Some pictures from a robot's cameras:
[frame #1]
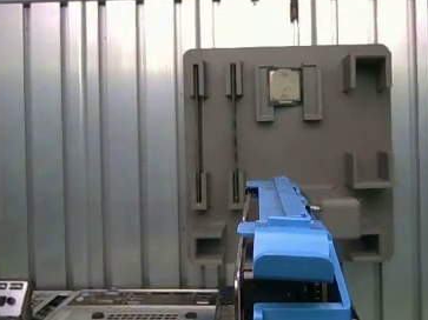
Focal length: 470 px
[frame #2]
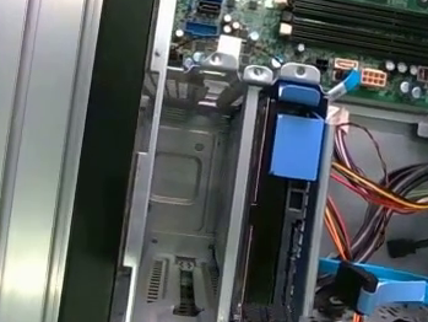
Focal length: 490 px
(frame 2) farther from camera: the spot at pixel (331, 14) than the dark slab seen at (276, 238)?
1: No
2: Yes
2
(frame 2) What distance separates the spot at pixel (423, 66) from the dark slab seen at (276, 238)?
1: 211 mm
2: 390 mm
1
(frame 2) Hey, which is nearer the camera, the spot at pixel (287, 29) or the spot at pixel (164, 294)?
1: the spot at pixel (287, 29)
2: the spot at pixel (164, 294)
2
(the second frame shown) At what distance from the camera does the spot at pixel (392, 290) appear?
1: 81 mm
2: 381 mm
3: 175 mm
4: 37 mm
3
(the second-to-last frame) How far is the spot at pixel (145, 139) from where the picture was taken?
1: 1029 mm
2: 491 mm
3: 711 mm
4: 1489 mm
2
